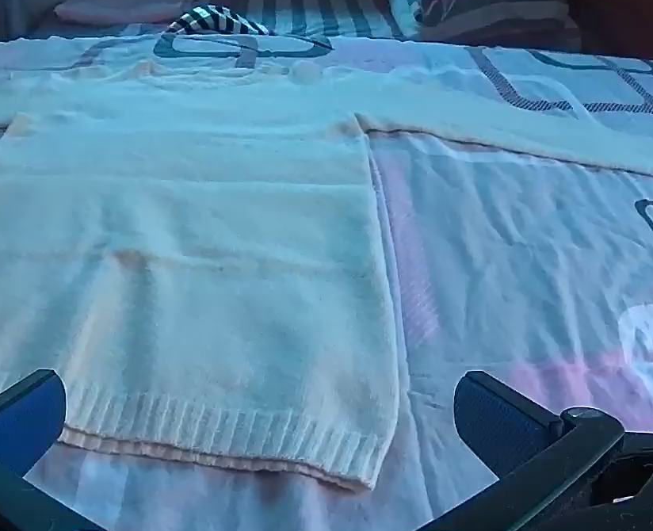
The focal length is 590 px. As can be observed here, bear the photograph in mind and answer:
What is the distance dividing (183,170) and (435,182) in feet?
0.72

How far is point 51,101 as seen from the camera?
24.23 inches

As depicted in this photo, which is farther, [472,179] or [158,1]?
[158,1]

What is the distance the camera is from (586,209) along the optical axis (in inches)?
19.40

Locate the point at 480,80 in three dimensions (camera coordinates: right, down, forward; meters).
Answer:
(0.204, -0.236, 0.725)

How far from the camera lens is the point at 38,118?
1.892 feet

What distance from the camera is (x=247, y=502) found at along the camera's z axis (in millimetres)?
264

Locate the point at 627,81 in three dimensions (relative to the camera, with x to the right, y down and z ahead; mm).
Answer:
(456, -265, 771)

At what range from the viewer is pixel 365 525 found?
26.0 cm

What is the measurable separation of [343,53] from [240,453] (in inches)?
24.86

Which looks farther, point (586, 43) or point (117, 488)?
point (586, 43)

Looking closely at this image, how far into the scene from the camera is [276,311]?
0.37 meters

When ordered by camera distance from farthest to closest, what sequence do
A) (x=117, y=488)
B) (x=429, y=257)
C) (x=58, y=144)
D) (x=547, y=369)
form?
(x=58, y=144), (x=429, y=257), (x=547, y=369), (x=117, y=488)

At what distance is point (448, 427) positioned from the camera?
30.8 centimetres

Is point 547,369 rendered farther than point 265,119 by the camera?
No

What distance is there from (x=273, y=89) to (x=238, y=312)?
1.238 ft

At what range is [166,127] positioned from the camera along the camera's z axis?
57.4 centimetres

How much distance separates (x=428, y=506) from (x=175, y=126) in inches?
17.70

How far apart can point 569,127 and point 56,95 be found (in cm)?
60.4

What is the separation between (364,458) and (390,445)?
0.78 inches

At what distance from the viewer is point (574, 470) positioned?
0.249 ft

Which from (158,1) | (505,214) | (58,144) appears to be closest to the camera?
(505,214)

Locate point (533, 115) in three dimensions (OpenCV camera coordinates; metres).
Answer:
(0.243, -0.169, 0.640)
